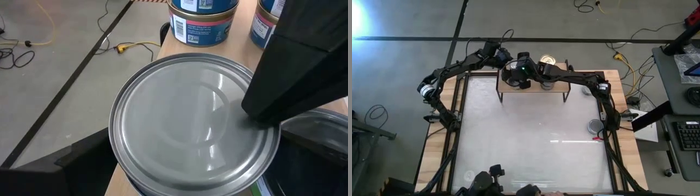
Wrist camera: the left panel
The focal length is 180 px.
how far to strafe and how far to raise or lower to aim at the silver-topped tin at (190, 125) left: 0.003 metres / up: 0.016 metres
